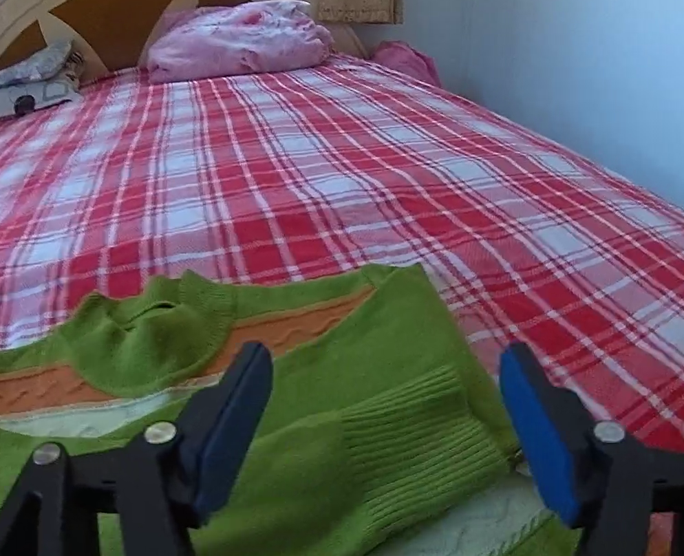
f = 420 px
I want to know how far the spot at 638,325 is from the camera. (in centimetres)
28.6 cm
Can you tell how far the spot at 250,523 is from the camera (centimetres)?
16.8 cm
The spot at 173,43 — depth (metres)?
1.095 m
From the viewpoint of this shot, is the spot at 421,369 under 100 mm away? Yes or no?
no
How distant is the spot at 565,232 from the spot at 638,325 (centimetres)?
15.1 cm
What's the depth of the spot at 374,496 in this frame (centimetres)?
18.4 cm
